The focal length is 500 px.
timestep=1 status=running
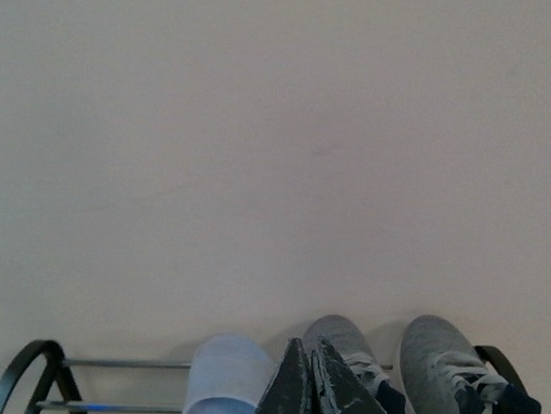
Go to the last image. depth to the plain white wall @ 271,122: 42.9 cm
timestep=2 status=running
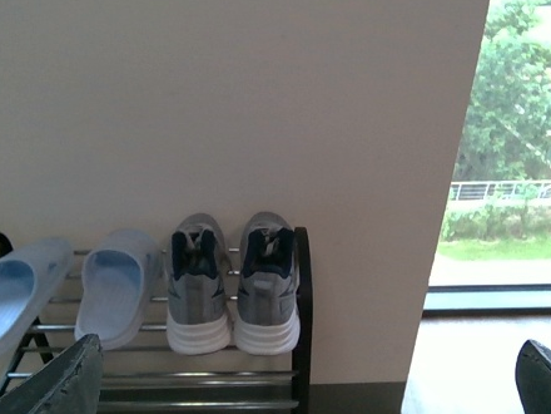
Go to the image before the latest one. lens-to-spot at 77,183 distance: 46.3 cm
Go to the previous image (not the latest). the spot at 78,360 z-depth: 56.5 cm
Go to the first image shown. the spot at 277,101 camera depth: 41.9 cm
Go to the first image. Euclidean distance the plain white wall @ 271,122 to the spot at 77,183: 19.0 cm
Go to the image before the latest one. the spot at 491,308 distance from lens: 54.3 cm
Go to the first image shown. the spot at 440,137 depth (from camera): 43.6 cm
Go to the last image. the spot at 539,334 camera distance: 120.5 cm
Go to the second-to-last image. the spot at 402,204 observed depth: 47.3 cm
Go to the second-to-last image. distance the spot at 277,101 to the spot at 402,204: 15.6 cm
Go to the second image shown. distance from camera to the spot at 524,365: 9.6 cm
